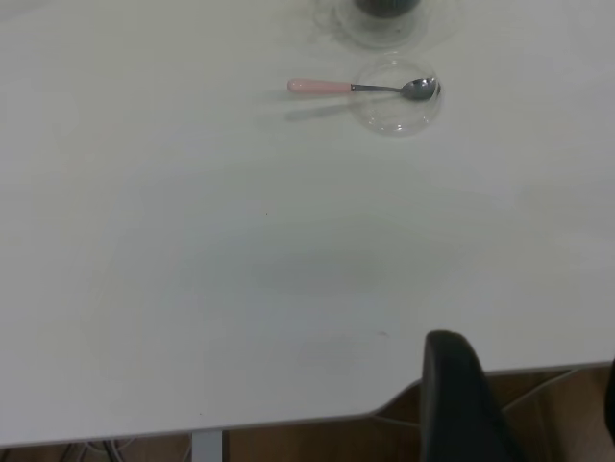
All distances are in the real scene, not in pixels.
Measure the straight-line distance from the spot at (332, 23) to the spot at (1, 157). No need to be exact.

35 centimetres.

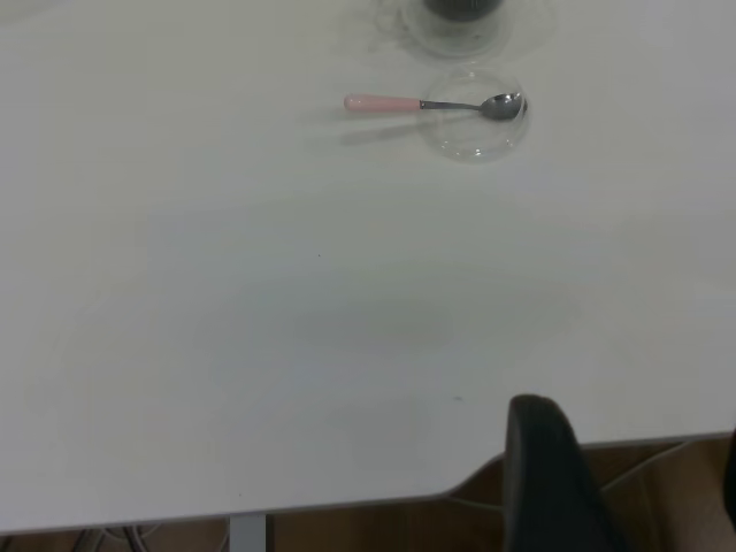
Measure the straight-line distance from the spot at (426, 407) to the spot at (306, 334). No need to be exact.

10 centimetres.

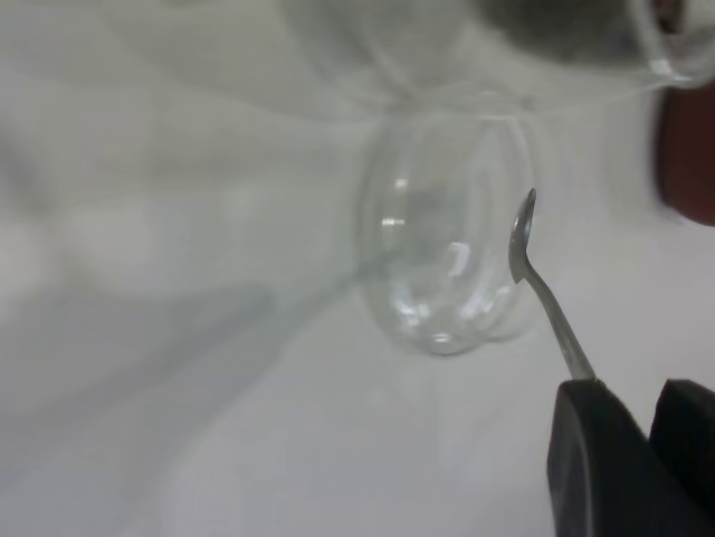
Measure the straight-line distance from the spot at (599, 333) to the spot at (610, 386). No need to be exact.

4 centimetres.

